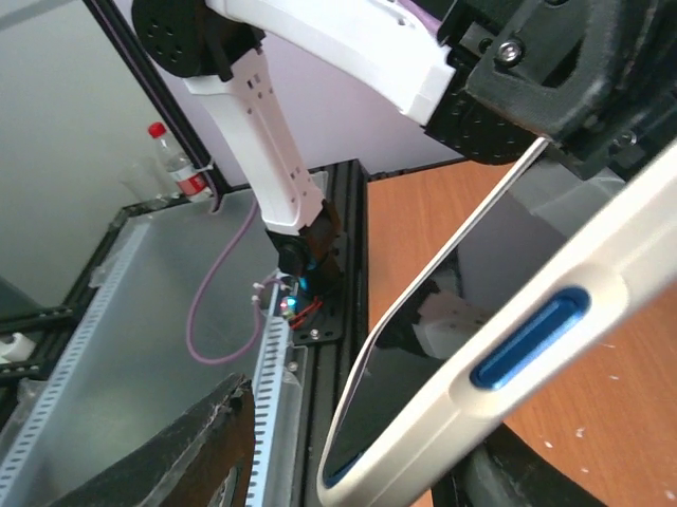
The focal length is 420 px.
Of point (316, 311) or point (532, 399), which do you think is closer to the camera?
point (532, 399)

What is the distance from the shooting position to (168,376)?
1.939ft

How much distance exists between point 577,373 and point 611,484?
0.104 m

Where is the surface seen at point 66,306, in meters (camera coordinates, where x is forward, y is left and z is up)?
(0.752, 0.500, -0.102)

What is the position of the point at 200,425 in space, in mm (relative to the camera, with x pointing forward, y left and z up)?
(70, 24, -30)

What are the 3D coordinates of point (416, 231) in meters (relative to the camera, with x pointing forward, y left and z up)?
(0.636, -0.120, 0.030)

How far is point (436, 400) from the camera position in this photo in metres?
0.062

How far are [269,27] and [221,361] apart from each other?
44.2cm

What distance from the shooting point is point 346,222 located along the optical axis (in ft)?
2.289

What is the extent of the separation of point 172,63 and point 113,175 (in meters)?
0.774

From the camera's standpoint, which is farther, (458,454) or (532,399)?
(532,399)

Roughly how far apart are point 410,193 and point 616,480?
469 mm

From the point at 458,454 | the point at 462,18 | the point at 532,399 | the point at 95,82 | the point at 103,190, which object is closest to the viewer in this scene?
the point at 458,454

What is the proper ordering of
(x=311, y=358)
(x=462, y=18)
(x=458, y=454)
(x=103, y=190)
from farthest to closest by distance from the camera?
(x=103, y=190) → (x=311, y=358) → (x=462, y=18) → (x=458, y=454)

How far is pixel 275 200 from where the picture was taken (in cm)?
45.3

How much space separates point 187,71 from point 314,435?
391 millimetres

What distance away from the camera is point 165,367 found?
605mm

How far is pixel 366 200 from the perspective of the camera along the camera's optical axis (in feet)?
2.386

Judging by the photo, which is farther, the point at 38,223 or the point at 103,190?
the point at 38,223

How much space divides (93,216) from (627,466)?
120.3cm

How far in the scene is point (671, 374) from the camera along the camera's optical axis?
15.66 inches

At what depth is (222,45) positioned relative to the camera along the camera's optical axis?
1.069ft

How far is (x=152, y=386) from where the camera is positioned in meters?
0.588
